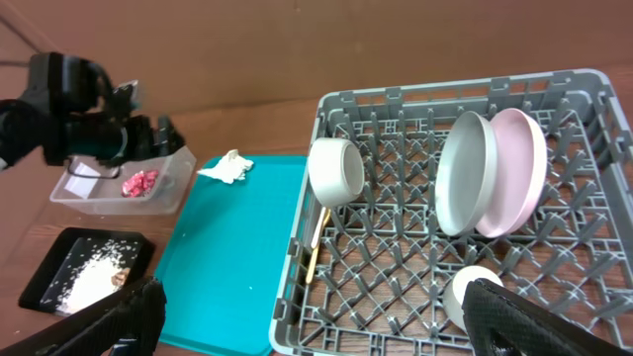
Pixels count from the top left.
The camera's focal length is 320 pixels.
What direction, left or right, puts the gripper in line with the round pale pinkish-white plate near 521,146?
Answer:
right
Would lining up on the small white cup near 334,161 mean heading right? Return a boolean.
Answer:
true
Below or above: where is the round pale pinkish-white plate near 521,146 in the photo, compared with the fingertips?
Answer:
above
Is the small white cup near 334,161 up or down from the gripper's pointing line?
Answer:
down
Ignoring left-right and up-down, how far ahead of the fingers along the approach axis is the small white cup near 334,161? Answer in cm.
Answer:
37.0
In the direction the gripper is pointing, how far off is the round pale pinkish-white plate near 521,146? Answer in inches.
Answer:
12.9
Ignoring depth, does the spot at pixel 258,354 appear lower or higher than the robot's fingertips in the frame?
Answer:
lower
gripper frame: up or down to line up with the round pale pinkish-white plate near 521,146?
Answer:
down
